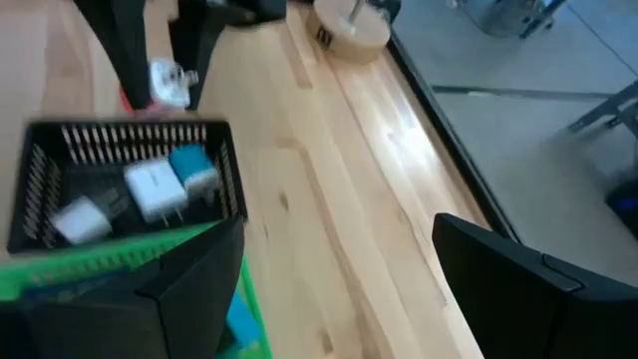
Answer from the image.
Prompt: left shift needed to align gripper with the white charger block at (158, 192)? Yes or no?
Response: Yes

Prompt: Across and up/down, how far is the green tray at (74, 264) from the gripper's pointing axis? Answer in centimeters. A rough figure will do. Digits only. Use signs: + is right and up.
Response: [-17, -7]

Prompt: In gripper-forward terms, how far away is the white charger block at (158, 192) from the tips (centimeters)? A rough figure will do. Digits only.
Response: 16

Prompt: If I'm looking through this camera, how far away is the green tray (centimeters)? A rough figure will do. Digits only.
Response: 21

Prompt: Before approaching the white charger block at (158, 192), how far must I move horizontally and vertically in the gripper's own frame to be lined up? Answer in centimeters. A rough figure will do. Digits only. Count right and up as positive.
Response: [-15, -6]

